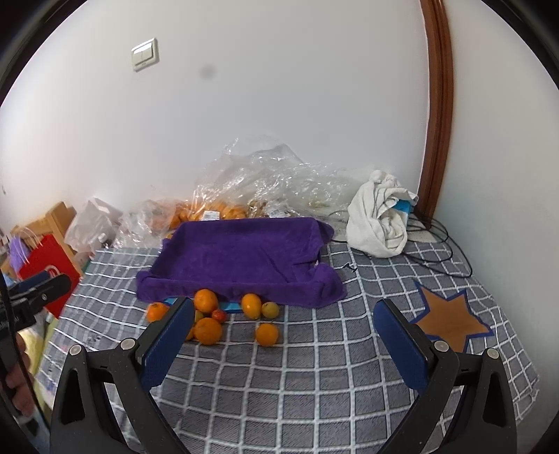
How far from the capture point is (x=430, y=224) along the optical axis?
20.48 inches

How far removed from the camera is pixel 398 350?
76 millimetres

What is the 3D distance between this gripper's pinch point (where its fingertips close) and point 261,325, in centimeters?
17.7

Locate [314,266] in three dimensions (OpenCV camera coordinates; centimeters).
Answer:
(5.9, 5.3, 39.8)

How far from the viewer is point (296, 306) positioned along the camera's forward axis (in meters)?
0.332

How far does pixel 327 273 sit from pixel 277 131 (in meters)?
0.385

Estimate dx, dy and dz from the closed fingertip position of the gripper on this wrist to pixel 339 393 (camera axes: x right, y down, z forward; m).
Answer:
(0.067, 0.152, 0.075)

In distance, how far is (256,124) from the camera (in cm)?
50.0

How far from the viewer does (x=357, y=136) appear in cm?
50.9

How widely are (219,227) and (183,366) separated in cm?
33.1

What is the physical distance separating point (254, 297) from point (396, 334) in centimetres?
26.3

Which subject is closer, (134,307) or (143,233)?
(134,307)

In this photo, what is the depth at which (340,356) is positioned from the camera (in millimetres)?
254

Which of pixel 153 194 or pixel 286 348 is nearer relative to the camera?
pixel 286 348

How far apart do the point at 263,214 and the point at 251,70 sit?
14.77 inches

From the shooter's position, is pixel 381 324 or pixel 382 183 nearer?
pixel 381 324

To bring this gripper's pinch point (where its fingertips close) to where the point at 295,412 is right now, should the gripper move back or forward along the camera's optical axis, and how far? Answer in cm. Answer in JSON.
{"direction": "forward", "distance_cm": 6.1}

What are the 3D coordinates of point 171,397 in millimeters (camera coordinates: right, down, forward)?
(-149, 213, 199)

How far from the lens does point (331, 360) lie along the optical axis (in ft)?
0.824

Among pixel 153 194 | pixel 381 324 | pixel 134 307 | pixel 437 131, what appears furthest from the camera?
pixel 153 194

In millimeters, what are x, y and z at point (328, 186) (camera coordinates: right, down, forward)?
(119, -134, 547)

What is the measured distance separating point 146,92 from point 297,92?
1.422 ft

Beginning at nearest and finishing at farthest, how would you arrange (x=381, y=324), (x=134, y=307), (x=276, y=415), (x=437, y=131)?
(x=381, y=324) < (x=276, y=415) < (x=134, y=307) < (x=437, y=131)

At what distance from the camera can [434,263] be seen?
38.2 cm

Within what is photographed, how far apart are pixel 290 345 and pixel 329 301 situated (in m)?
0.097

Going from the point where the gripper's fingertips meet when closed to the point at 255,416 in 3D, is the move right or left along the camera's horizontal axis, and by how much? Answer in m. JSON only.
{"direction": "left", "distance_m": 0.034}

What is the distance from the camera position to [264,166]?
547 millimetres
